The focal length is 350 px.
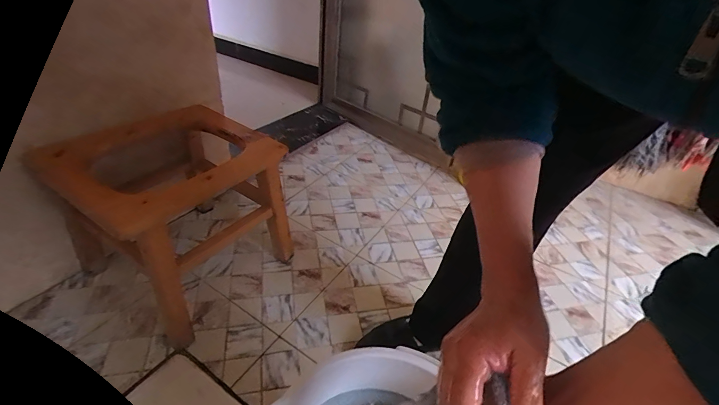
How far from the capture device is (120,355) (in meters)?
0.658

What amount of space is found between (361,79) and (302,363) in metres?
1.125

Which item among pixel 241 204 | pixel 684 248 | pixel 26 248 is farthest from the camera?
pixel 684 248

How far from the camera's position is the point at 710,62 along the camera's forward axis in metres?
0.131

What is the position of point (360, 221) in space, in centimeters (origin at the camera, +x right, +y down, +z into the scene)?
(0.4, 5.8, 106.0)

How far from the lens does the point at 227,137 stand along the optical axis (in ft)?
2.407

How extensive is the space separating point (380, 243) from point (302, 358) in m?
0.397

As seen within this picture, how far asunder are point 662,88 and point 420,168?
1.178 meters

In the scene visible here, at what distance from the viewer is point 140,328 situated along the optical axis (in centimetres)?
73.4

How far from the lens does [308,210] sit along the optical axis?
1062 mm

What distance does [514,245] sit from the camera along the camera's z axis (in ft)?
0.998

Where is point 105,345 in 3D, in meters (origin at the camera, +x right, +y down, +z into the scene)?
(-0.493, 0.277, 0.674)

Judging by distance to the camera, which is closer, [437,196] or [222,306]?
[222,306]

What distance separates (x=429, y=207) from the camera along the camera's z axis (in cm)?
114.4

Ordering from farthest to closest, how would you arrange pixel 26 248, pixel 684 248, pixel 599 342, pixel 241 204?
pixel 684 248, pixel 241 204, pixel 599 342, pixel 26 248

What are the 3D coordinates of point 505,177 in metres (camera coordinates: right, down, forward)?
(0.133, -0.023, 0.317)

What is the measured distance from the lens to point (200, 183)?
0.593 metres

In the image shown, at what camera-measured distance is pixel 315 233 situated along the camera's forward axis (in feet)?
3.259

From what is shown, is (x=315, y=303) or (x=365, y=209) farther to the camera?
(x=365, y=209)

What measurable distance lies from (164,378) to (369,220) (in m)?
0.640

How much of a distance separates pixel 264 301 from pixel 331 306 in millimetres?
153

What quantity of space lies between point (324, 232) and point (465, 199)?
1.661ft

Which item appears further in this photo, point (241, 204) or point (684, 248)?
point (684, 248)
